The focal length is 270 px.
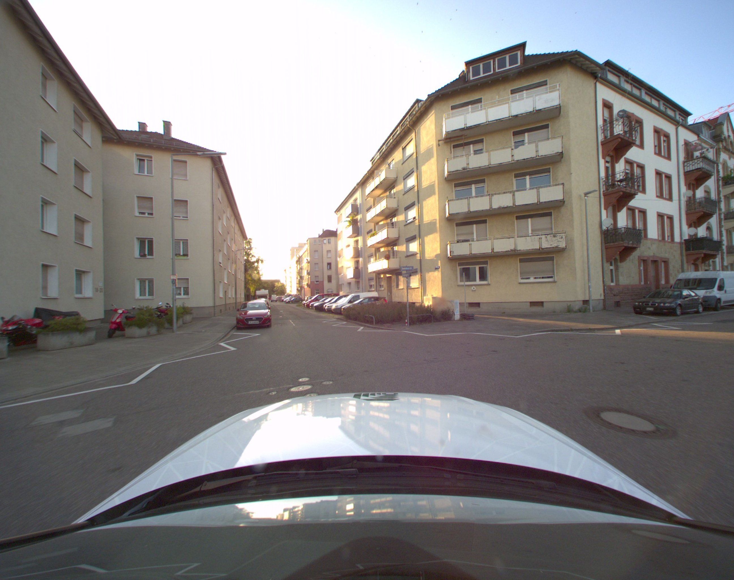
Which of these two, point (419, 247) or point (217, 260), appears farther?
point (217, 260)

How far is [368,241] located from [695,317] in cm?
2428

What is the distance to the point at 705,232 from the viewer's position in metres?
26.2

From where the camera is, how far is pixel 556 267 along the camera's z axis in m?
17.2

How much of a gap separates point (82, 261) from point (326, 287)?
61047 mm

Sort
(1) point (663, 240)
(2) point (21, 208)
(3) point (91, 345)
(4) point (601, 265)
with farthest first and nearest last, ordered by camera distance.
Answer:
(1) point (663, 240)
(4) point (601, 265)
(2) point (21, 208)
(3) point (91, 345)

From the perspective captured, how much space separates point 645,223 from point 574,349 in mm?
22325

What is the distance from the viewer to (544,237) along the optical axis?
16.5 meters

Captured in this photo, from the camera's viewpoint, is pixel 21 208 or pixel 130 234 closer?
pixel 21 208

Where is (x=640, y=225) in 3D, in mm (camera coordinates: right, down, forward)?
(20058, -4638, 20563)

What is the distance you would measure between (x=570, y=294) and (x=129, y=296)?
3049cm

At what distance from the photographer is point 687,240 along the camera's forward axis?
23.6 metres

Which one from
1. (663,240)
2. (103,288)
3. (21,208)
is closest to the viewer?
(21,208)

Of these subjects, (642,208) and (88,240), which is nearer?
(88,240)

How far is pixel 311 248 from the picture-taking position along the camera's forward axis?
76003 mm

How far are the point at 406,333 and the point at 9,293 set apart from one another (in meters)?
14.3

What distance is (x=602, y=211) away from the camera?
18192mm

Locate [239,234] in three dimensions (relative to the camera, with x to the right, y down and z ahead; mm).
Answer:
(-23827, -9626, 49489)

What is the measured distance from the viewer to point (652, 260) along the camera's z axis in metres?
22.1

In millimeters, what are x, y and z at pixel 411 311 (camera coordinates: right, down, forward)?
(2079, 1188, 14319)

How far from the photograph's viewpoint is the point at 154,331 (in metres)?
12.0

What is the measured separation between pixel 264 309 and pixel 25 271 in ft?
28.8

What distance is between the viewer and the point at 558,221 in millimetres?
17217
